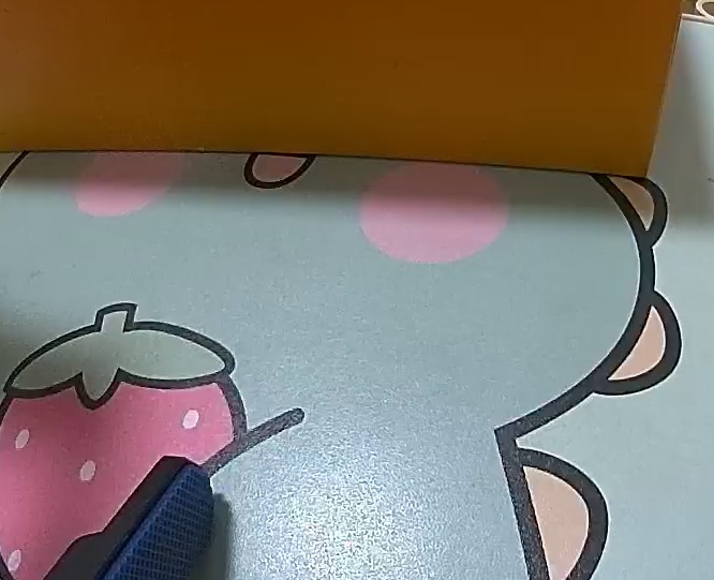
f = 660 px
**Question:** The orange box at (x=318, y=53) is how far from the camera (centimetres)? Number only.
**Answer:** 15.0

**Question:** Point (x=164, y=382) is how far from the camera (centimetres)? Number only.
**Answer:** 14.0

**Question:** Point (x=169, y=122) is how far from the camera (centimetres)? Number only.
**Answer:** 18.1

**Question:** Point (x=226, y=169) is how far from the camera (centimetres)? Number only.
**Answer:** 18.2

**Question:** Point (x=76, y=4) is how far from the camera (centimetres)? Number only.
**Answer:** 15.3

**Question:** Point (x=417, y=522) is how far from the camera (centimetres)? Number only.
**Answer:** 11.1

